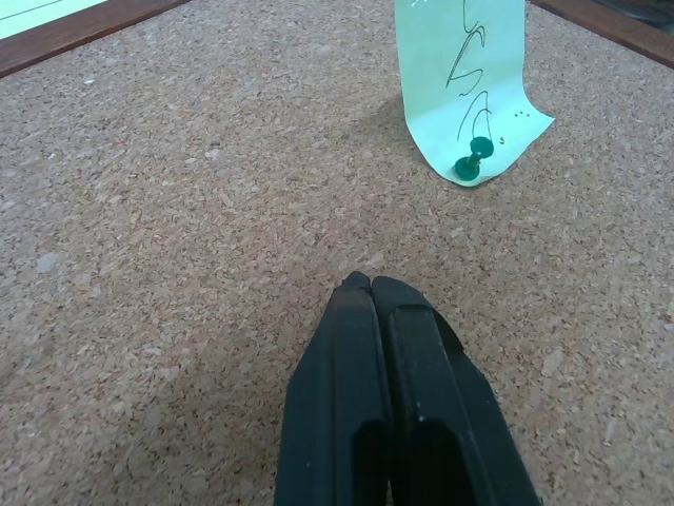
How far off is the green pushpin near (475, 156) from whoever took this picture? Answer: Maybe 12 centimeters.
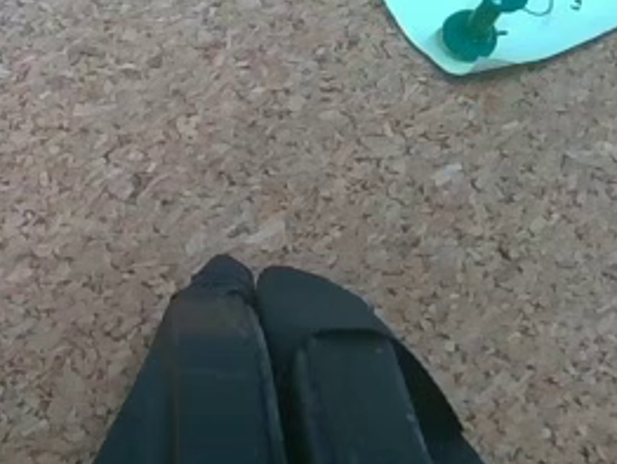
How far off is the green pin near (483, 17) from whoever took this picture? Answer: Maybe 13 centimeters.
